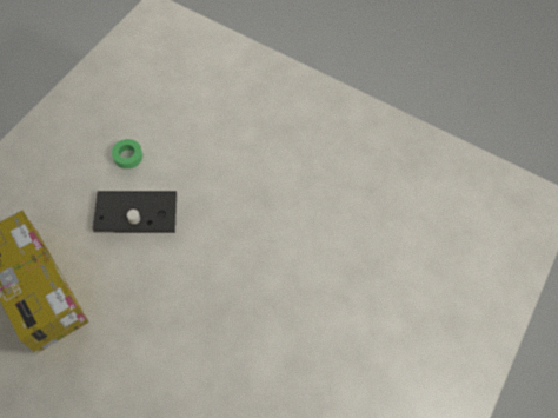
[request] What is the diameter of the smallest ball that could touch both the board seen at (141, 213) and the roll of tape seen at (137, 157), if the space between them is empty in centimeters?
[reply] 5.7 cm
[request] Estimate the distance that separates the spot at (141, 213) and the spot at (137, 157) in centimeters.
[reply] 12.3 cm
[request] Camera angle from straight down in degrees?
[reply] 28 deg
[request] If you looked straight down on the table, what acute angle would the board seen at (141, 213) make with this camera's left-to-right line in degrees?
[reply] 2 deg
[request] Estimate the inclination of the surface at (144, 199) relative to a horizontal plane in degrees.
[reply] 0 deg
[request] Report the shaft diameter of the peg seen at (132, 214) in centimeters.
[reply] 2.1 cm
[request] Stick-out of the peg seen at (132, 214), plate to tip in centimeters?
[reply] 1.7 cm
